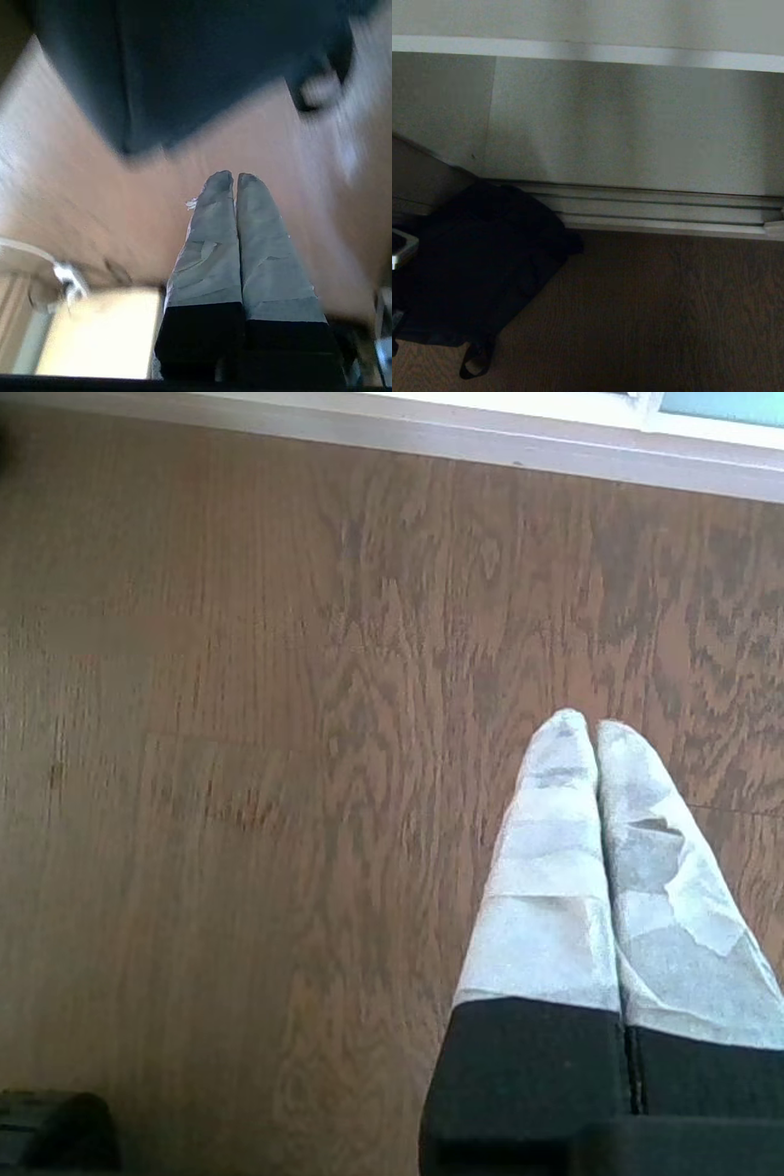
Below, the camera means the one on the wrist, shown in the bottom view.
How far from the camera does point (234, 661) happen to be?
0.58 metres

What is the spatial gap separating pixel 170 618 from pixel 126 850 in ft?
0.57

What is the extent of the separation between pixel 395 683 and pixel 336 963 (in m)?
0.21

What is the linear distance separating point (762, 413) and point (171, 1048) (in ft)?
1.93

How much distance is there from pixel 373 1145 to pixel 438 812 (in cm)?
25.4

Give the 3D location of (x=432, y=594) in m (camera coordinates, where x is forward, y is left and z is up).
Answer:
(0.555, -0.031, 0.135)

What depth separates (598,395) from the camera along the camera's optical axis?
1.515 feet

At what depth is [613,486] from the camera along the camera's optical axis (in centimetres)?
52.6

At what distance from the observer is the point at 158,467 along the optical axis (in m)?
0.59

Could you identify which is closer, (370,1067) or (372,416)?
(372,416)

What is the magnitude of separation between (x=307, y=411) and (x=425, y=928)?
0.37m

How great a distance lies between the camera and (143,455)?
1.929 feet

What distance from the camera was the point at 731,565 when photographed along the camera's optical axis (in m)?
0.51

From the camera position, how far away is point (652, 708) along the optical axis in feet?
1.74

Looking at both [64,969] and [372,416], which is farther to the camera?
[64,969]

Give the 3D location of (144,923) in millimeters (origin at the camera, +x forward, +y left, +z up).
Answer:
(608, 178, -103)

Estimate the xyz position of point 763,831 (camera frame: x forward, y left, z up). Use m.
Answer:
(0.522, -0.265, -0.034)

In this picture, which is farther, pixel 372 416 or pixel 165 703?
pixel 165 703

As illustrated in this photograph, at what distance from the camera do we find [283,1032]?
594mm

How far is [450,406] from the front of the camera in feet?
1.59

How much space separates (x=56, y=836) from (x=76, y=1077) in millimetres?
182
